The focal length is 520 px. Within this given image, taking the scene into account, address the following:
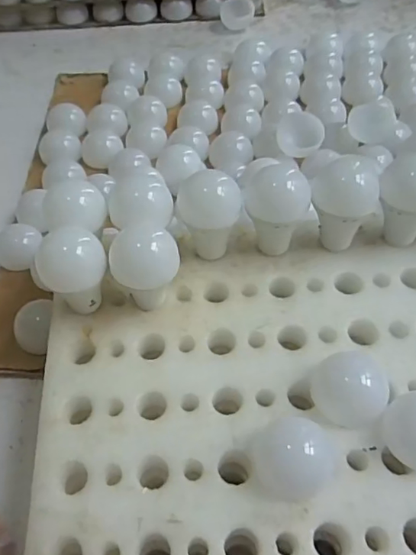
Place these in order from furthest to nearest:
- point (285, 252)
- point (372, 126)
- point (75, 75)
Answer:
point (75, 75), point (372, 126), point (285, 252)

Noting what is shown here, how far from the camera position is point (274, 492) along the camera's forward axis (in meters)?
0.43

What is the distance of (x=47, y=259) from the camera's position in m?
0.48

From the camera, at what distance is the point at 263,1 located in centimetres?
110.0

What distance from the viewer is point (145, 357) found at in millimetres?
514

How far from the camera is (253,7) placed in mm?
1010

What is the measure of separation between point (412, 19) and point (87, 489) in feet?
3.39

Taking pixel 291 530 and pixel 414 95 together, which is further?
pixel 414 95

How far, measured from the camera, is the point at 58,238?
0.49 metres

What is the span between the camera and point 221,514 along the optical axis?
425 millimetres

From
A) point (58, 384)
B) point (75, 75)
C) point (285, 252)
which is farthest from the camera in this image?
point (75, 75)

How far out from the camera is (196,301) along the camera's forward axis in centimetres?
55.3

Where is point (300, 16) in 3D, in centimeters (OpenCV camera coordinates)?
(18.2, -52.9, 107.0)

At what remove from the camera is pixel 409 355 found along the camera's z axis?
51.4cm

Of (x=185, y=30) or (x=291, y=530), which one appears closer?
(x=291, y=530)

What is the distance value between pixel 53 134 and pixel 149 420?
522 millimetres

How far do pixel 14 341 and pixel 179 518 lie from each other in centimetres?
29.9

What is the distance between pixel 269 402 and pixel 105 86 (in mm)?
653

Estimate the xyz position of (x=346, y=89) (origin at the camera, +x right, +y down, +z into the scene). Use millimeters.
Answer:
(224, -309, 875)

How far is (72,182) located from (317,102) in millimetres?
479

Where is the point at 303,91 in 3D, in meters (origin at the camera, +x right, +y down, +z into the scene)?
(0.157, -0.314, 0.891)

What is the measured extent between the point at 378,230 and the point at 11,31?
890mm
